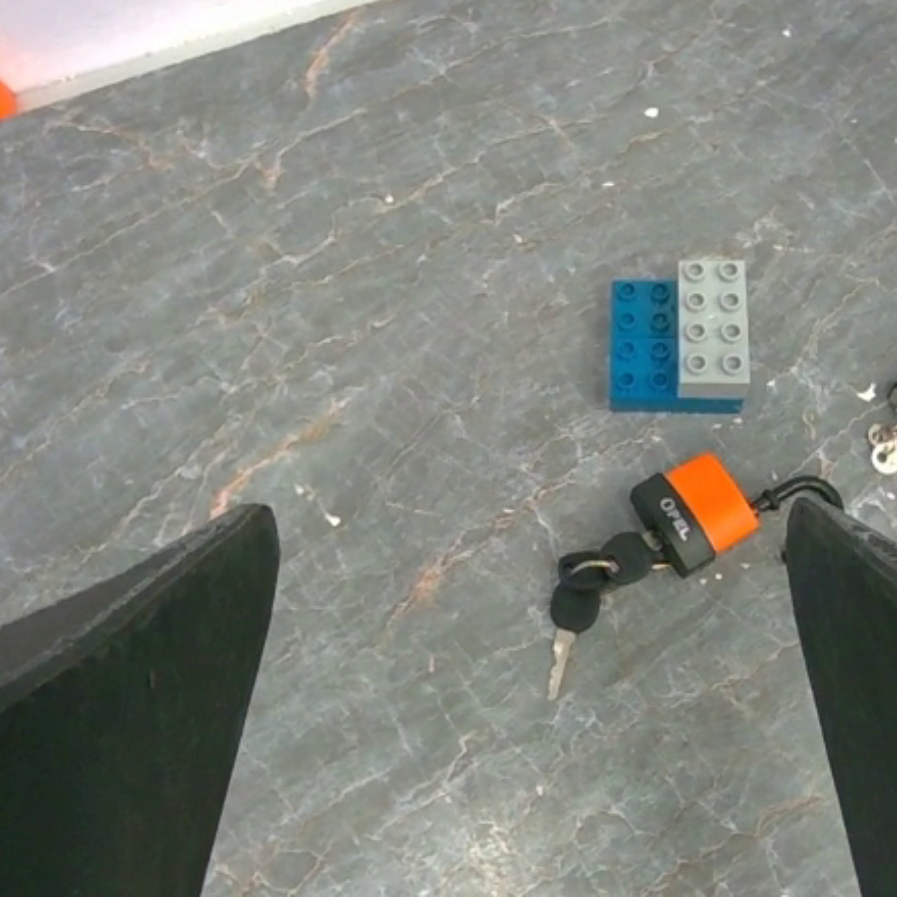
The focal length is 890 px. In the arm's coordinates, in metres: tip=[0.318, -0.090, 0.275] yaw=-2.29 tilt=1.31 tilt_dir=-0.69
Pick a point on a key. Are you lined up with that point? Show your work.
Key: at (577, 606)
Going straight down, the gripper lands at: (596, 696)
Gap right in the picture ≈ -0.007 m
Gap up in the picture ≈ 0.039 m
Picture right, in the arm's axes = (cos(yaw), sin(yaw)) = (cos(-2.29), sin(-2.29)) = (-0.659, -0.752)
Picture up, in the arm's axes = (-sin(yaw), cos(yaw)) = (0.752, -0.659)
Move = gap right * picture right + gap up * picture up = -0.007 * (-0.659, -0.752) + 0.039 * (0.752, -0.659) = (0.034, -0.020) m
Target = tip + move = (0.318, -0.090) + (0.034, -0.020) = (0.352, -0.110) m
Length of the move = sqrt(0.034^2 + (-0.020)^2) = 0.039 m
Lined up (within 0.02 m)? 0.039 >= 0.02, so no
